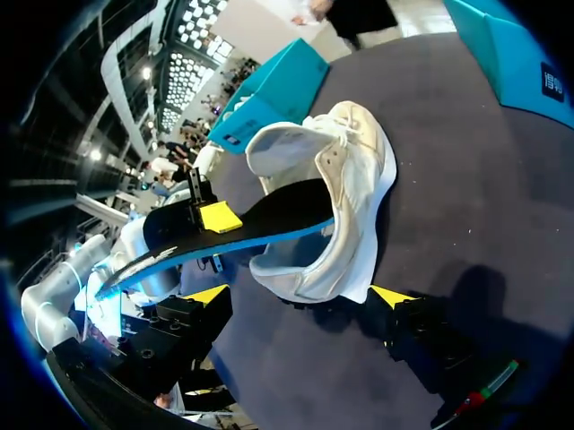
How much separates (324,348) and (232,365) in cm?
25.6

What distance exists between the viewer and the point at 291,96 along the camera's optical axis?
14.57 inches

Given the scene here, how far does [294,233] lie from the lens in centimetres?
12.6

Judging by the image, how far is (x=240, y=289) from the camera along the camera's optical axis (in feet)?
1.19

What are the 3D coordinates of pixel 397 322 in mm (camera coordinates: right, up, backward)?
(43, -45, -66)

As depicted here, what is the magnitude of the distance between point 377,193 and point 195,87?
795.8 cm

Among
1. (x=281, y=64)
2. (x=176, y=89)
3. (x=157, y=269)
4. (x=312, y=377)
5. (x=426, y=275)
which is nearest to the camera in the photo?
(x=157, y=269)

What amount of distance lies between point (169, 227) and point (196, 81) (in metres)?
7.88

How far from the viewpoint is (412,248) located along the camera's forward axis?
0.568 feet

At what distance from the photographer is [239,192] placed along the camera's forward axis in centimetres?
52.3

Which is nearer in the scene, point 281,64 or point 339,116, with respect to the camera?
point 339,116

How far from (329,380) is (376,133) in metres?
0.32

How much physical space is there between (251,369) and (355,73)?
67.9 centimetres

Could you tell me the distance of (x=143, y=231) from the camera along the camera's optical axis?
174 mm

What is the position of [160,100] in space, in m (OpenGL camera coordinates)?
(-5.355, 4.593, -4.642)

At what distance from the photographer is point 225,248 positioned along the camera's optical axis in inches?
4.18

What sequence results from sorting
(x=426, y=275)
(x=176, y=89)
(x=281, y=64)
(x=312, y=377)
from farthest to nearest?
(x=176, y=89)
(x=281, y=64)
(x=312, y=377)
(x=426, y=275)

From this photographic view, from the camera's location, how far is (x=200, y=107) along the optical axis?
5427 mm

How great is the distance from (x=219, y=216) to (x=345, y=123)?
0.17 meters

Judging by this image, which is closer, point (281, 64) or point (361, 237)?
point (361, 237)

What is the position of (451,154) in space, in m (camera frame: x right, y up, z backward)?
(0.182, 0.079, -0.162)

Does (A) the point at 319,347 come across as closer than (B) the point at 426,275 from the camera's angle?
No

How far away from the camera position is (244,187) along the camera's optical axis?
0.51 m
